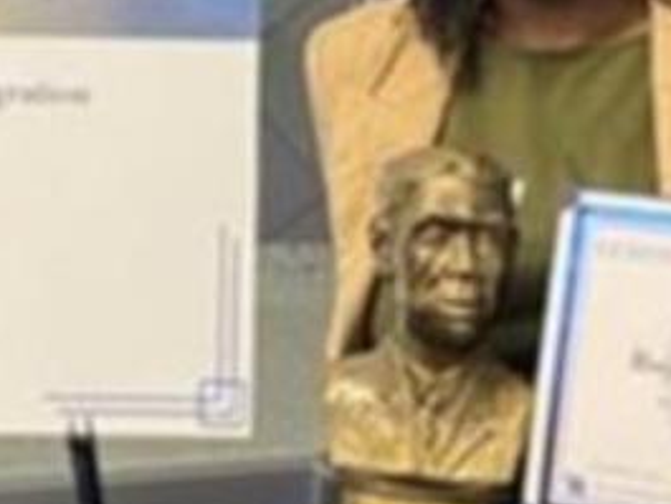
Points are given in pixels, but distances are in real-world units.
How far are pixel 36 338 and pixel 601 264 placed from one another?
0.64m

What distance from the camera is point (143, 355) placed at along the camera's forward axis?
240 cm

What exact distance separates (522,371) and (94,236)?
510 mm

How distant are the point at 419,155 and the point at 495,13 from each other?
7.9 inches

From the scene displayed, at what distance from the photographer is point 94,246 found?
2.39 meters

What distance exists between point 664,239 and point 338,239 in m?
0.34

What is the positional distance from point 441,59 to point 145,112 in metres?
0.35

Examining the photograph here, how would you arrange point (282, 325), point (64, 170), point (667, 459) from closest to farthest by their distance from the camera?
point (667, 459) < point (64, 170) < point (282, 325)

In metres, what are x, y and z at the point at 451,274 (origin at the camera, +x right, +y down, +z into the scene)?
(0.08, 0.02, 1.94)

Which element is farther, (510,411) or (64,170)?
(64,170)

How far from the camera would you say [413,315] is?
1.97 m

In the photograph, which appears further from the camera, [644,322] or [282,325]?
[282,325]

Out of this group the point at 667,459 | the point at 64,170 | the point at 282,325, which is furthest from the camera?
the point at 282,325

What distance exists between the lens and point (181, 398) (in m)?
2.42

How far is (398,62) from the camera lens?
2.15 m

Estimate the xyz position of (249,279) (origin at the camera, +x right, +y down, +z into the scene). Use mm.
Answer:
(-74, 24, 2420)

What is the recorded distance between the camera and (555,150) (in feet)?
6.84

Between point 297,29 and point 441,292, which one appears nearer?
point 441,292

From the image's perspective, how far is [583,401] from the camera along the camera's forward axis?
193 cm

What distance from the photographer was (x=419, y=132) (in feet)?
6.95

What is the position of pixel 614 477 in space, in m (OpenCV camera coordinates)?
(0.19, 0.15, 1.93)

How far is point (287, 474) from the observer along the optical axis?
3.63 metres

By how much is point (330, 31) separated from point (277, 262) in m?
1.31
